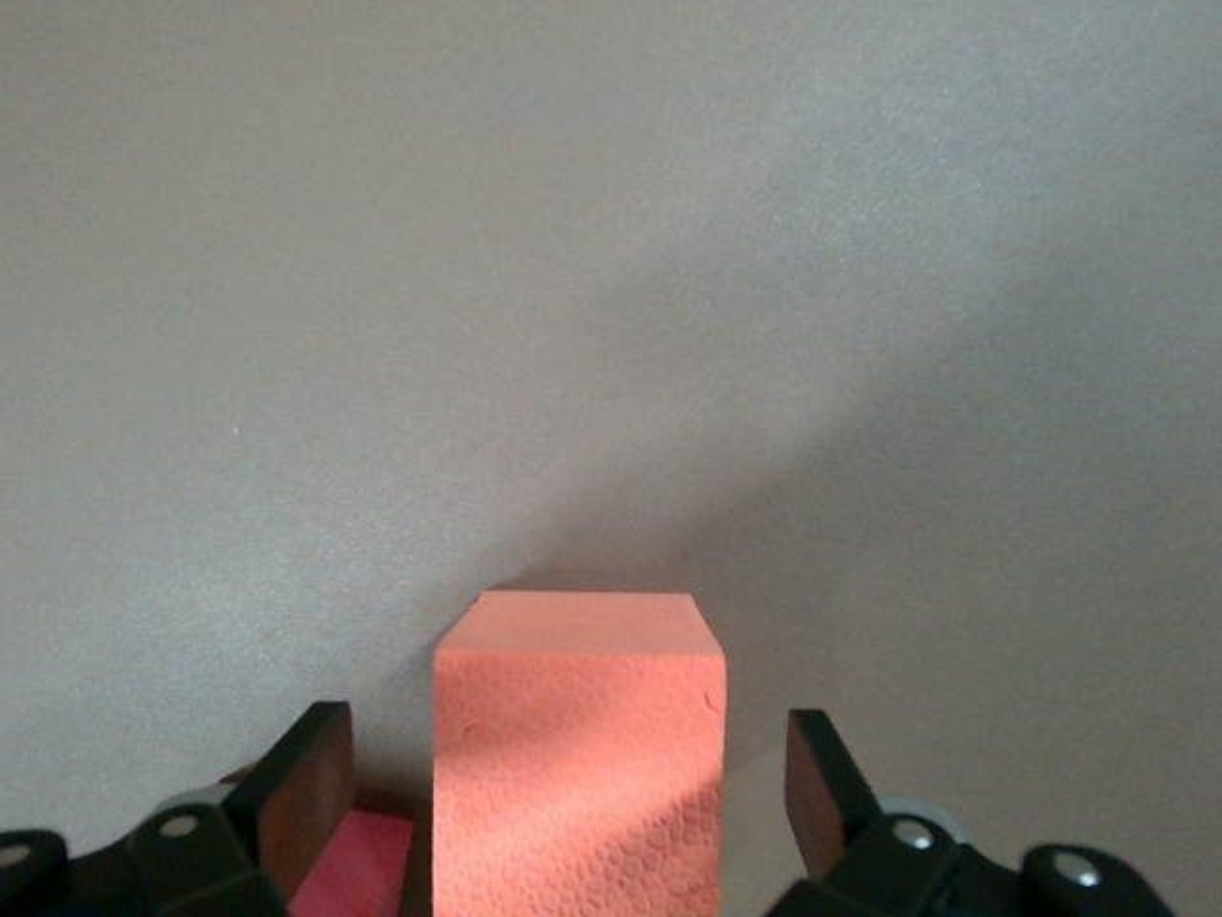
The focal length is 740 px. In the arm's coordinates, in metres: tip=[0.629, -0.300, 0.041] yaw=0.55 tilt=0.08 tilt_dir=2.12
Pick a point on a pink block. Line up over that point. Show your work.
Pink block: at (579, 740)
Going straight down, the gripper lands at: (570, 746)
Error right in the image: about 0.003 m
Error up in the image: about 0.006 m
Image right, in the arm's axes = (cos(yaw), sin(yaw)) = (cos(0.55), sin(0.55)) = (0.853, 0.523)
Image up, in the arm's axes = (-sin(yaw), cos(yaw)) = (-0.523, 0.853)
Move = error right * image right + error up * image up = 0.003 * (0.853, 0.523) + 0.006 * (-0.523, 0.853) = (-0.001, 0.007) m
New position = tip + move = (0.629, -0.300) + (-0.001, 0.007) = (0.628, -0.293) m
Distance to move = sqrt((-0.001)^2 + 0.007^2) = 0.007 m
Lined up before the move (within 0.02 m)? 0.007 < 0.02, so yes
